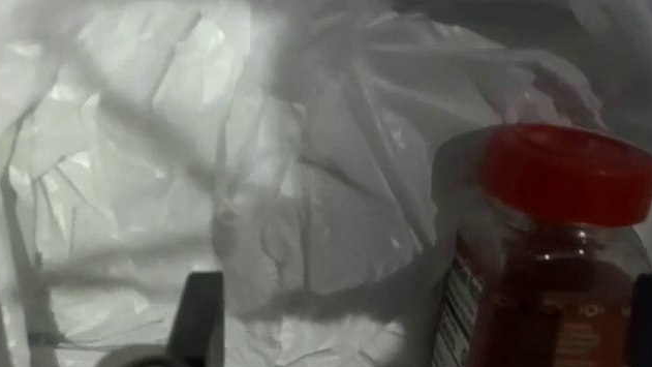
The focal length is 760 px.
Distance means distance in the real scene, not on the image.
distance from point <381, 211> to point <432, 230> is roughly 1.6 centimeters
The distance of point <634, 13> from point <323, 130> is about 8.3 centimeters.
Point <323, 130> is at a depth of 21.3 centimeters.
From the lens, point <487, 350> is about 20.1 centimeters away.
Point <609, 270> lies at roughly 20.1 centimeters from the camera.
